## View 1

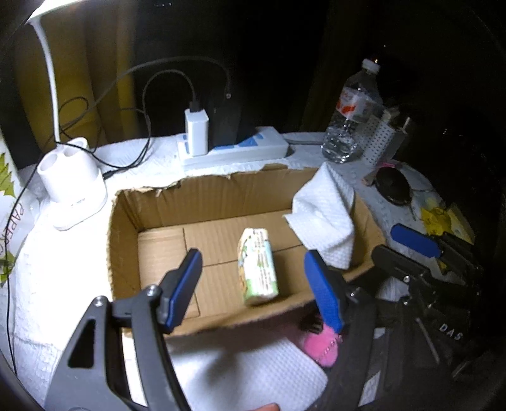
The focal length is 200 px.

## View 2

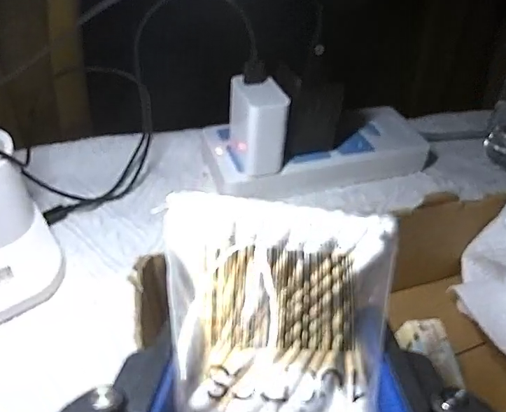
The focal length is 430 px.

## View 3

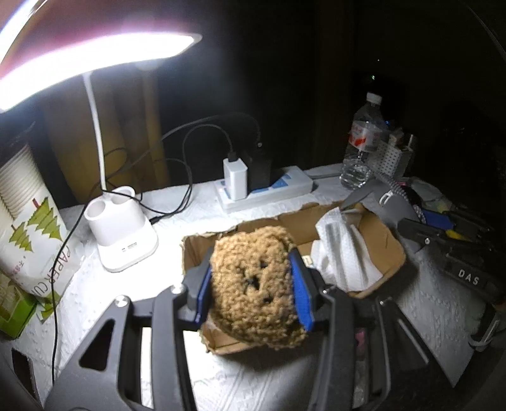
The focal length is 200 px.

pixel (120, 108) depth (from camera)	0.249 m
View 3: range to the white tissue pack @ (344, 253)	0.224 m
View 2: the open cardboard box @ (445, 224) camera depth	0.233 m
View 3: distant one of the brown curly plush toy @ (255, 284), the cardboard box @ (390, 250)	The cardboard box
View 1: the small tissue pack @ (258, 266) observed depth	0.157 m
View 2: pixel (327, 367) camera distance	0.091 m
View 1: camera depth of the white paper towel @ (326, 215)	0.191 m
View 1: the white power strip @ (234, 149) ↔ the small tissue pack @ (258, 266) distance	0.197 m
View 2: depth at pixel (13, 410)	0.182 m
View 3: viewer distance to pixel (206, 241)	0.216 m
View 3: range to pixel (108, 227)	0.225 m
